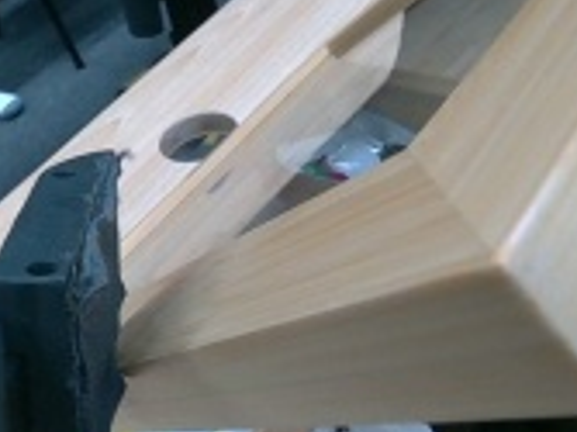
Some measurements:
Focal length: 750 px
Operator: Out of the spot at (91, 191) and the spot at (160, 5), which one is the farther away?
A. the spot at (91, 191)
B. the spot at (160, 5)
Robot: B
Operator: I'd like the distance from the camera to the spot at (502, 392).
A. 18.8cm
B. 3.9cm
C. 6.5cm
D. 11.1cm
Robot: C
Operator: Which object lies further away from the lens, the spot at (95, 381) or the spot at (19, 1)?
A. the spot at (19, 1)
B. the spot at (95, 381)
Robot: A
Operator: The spot at (12, 285) and the spot at (188, 12): how much farther off is the second one?
A. 255.1cm
B. 149.3cm
Robot: B
Operator: Length of the straight line joining the spot at (188, 12) and the spot at (12, 285)?
A. 156.6cm
B. 234.5cm
Robot: A
Operator: Measure the spot at (19, 1) to the spot at (502, 392), straight line.
A. 420.6cm
B. 257.0cm
Robot: B
